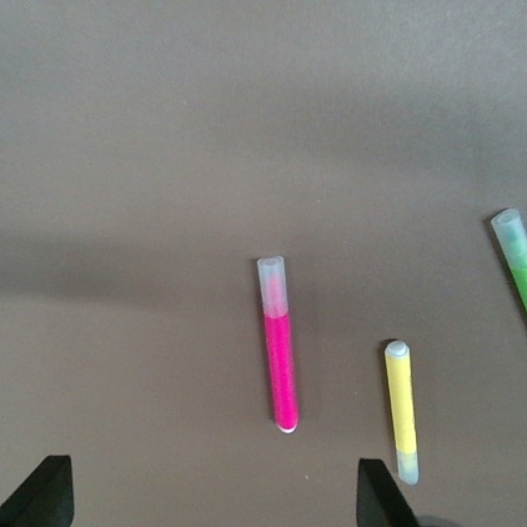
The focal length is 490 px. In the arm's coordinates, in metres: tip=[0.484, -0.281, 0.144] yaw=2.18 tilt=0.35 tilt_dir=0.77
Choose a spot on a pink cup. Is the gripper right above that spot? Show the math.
Pink cup: pixel (281, 362)
Going straight down, the gripper lands at: (212, 303)
Error right in the image ≈ 0.043 m
Error up in the image ≈ -0.041 m
Image right, in the arm's axes = (cos(yaw), sin(yaw)) = (cos(2.18), sin(2.18)) = (-0.572, 0.820)
Image up, in the arm's axes = (-sin(yaw), cos(yaw)) = (-0.820, -0.572)
Move = error right × image right + error up × image up = 0.043 × (-0.572, 0.820) + (-0.041) × (-0.820, -0.572) = (0.009, 0.059) m
Target = tip + move = (0.484, -0.281) + (0.009, 0.059) = (0.493, -0.222) m
Length of the move = √(0.009² + 0.059²) = 0.060 m
Lined up (within 0.02 m)? 0.060 ≥ 0.02, so no
